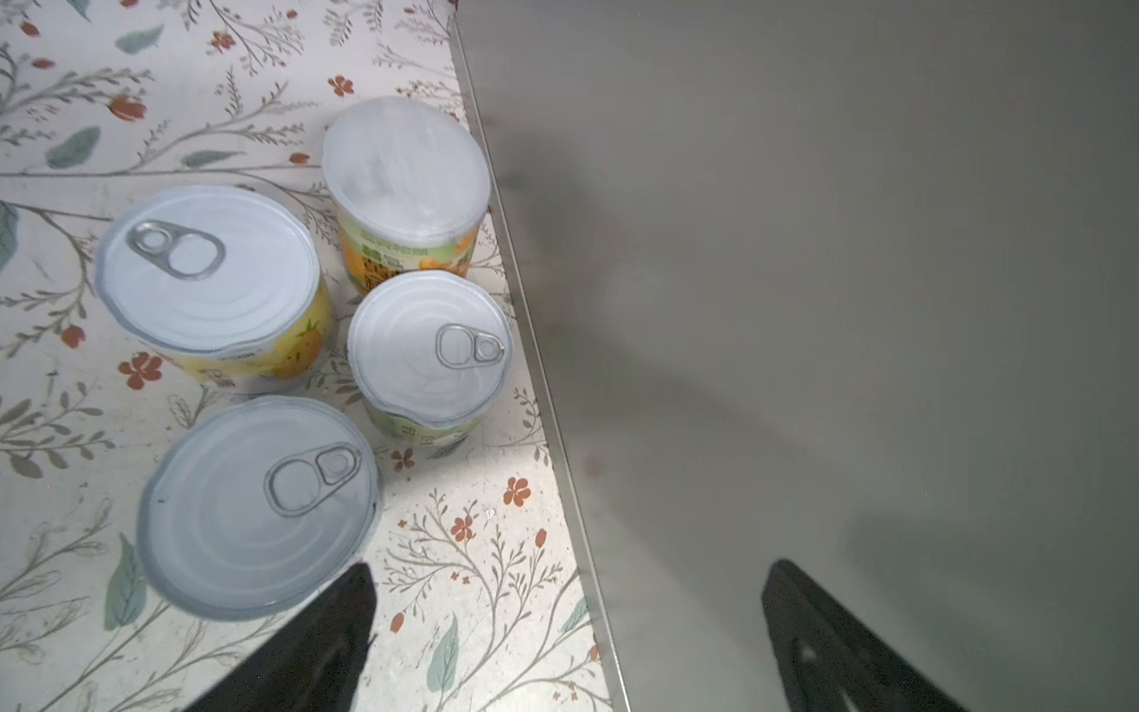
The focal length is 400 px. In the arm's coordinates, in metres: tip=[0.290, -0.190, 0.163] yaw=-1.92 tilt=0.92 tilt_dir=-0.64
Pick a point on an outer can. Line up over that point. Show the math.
Outer can: pixel (429, 332)
Going straight down, the gripper lands at: (471, 559)
Error right in the picture ≈ -0.037 m
Error up in the picture ≈ 0.096 m
Picture right, in the arm's axes = (cos(yaw), sin(yaw)) = (cos(-1.92), sin(-1.92)) = (-0.342, -0.940)
Picture up, in the arm's axes = (-sin(yaw), cos(yaw)) = (0.940, -0.342)
Move = error right × picture right + error up × picture up = -0.037 × (-0.342, -0.940) + 0.096 × (0.940, -0.342) = (0.103, 0.002) m
Goal = tip + move = (0.290, -0.190) + (0.103, 0.002) = (0.393, -0.188) m
Length of the move = √(0.103² + 0.002²) = 0.103 m
Lined up to begin with (within 0.02 m)? 0.103 ≥ 0.02, so no
